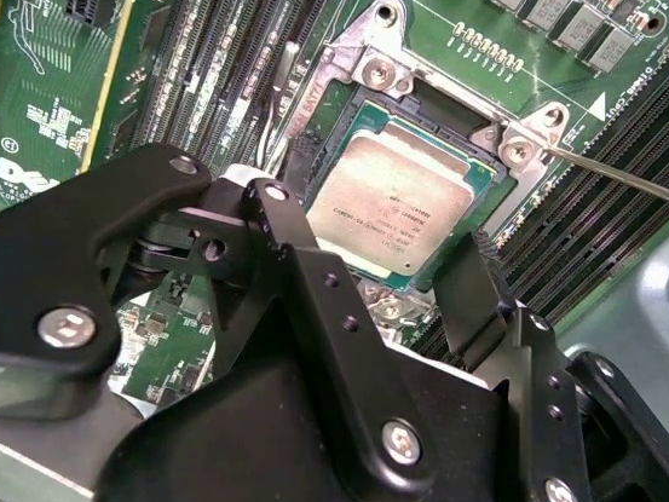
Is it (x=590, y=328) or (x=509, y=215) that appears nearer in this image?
(x=509, y=215)

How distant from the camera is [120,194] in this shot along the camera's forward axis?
0.09m

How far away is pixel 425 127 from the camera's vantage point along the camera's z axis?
135 millimetres

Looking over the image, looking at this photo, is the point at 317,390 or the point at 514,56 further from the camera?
the point at 514,56

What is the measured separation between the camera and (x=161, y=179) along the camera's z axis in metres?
0.10

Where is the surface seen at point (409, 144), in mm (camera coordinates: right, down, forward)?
(21, -30, 135)

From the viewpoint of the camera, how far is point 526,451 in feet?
0.25

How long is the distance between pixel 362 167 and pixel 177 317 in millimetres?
99

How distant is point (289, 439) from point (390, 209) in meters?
0.09

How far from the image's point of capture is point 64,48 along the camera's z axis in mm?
130

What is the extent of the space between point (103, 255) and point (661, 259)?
0.555 feet

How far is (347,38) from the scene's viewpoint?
0.12m

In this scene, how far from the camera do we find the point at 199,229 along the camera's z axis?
10.3 centimetres

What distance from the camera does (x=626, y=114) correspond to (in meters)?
0.13

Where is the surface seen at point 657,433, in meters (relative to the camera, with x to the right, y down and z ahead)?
(0.067, 0.038, 0.098)

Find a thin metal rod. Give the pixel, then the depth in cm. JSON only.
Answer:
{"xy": [642, 183], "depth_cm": 10.3}

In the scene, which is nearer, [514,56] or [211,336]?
[514,56]
